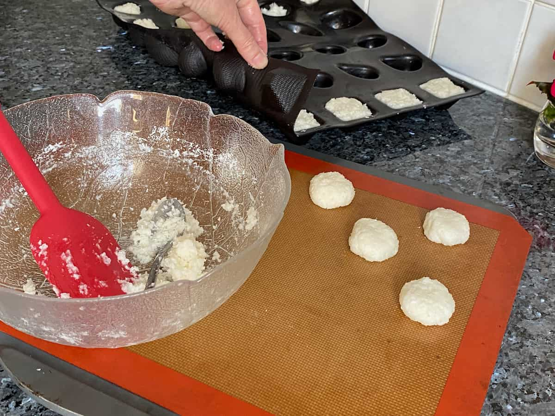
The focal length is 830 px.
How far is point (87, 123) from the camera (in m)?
0.727
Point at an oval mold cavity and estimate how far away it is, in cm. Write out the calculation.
Location: (300, 28)
Edges: (279, 23), (323, 33)
Size in pixels = √((323 - 279)² + (33 - 23)²) = 45 px
True size ≈ 5.3 cm
Depth = focal length × true size / size in pixels = 830 × 5.3 / 45 = 97.8 cm
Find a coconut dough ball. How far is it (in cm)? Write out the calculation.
Location: (427, 302)
Edges: (400, 290), (452, 313)
Size in pixels = √((452 - 400)² + (313 - 290)²) = 57 px
True size ≈ 4.3 cm
Depth = focal length × true size / size in pixels = 830 × 4.3 / 57 = 62.6 cm
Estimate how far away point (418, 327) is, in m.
0.642
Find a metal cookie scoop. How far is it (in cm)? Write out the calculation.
Location: (165, 249)
Edges: (150, 288), (172, 198)
Size in pixels = √((172 - 150)² + (288 - 198)²) = 93 px
True size ≈ 7.8 cm
Depth = focal length × true size / size in pixels = 830 × 7.8 / 93 = 69.6 cm
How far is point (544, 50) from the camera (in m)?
0.847
